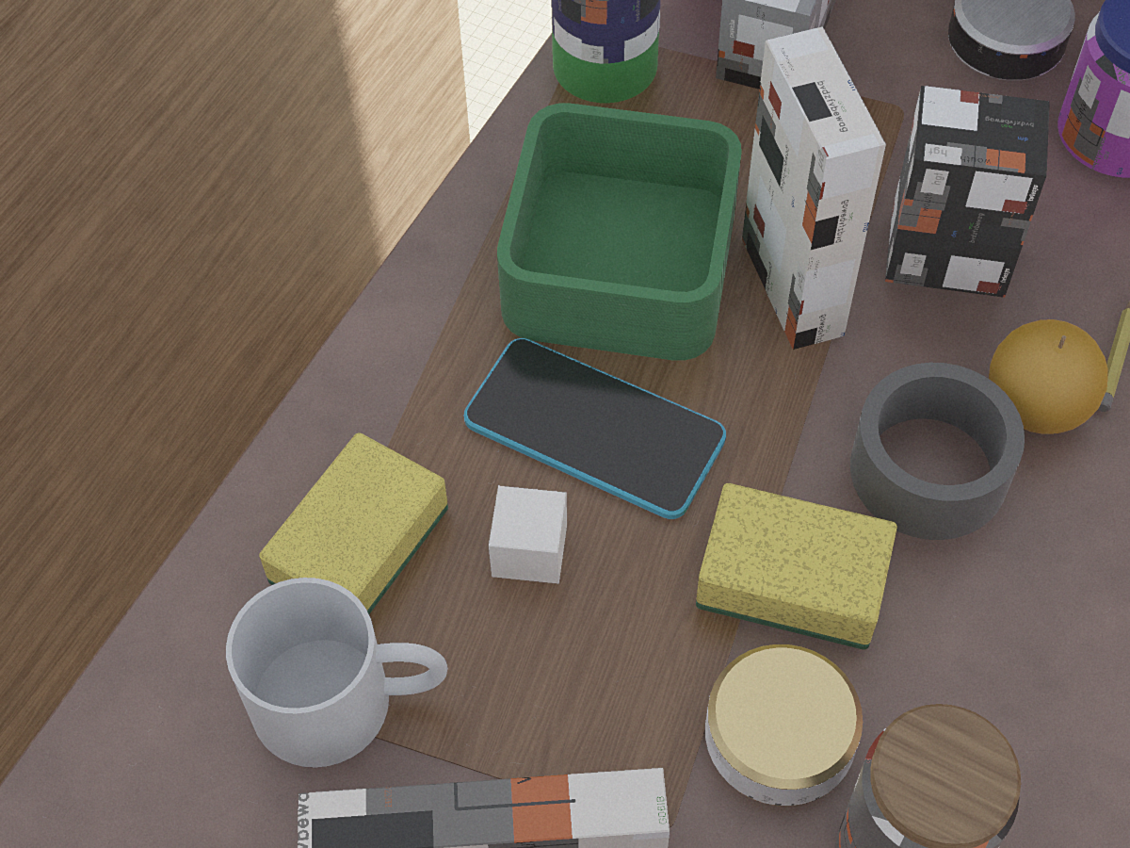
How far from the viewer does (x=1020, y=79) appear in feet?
4.03

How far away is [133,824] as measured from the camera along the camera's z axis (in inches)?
37.49

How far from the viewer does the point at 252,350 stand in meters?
1.75

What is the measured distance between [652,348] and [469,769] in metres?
0.30

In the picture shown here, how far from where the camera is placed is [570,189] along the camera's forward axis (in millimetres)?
1181

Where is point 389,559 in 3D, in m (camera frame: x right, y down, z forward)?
(-0.102, 0.079, 1.002)

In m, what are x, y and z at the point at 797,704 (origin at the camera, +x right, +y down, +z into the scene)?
(0.128, 0.154, 0.945)

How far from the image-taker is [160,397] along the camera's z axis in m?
1.62

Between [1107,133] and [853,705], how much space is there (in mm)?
454

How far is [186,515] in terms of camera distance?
5.810 ft

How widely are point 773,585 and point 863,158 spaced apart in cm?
24.6

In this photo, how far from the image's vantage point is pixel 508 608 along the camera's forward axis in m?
1.02

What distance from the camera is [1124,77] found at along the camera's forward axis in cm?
111.2

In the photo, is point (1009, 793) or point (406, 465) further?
point (406, 465)

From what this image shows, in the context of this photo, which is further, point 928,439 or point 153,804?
point 928,439

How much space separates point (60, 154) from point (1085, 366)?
2.546 feet

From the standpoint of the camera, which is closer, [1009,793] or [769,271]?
[1009,793]
